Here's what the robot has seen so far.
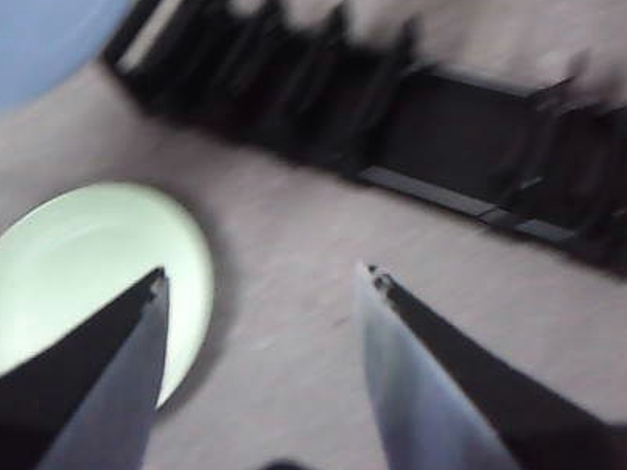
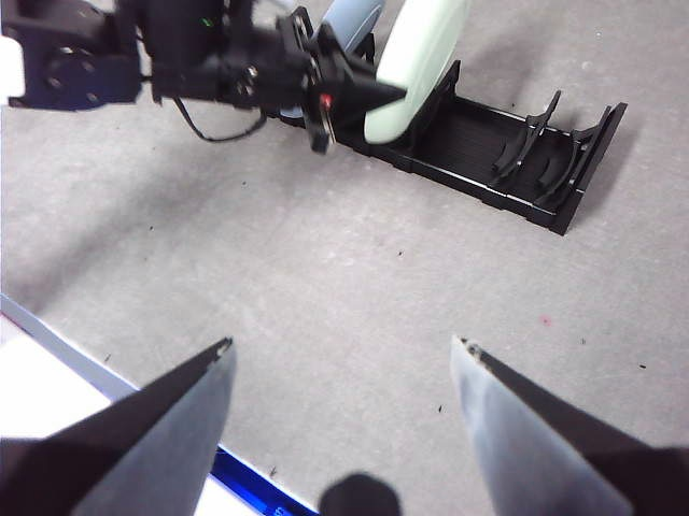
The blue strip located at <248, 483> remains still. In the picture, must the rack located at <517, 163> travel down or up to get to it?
down
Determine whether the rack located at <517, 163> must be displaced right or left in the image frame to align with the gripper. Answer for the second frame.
left
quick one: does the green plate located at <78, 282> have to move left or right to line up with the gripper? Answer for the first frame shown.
right
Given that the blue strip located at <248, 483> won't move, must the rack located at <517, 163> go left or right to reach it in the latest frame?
left
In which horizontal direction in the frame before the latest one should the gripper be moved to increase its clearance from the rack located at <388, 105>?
left
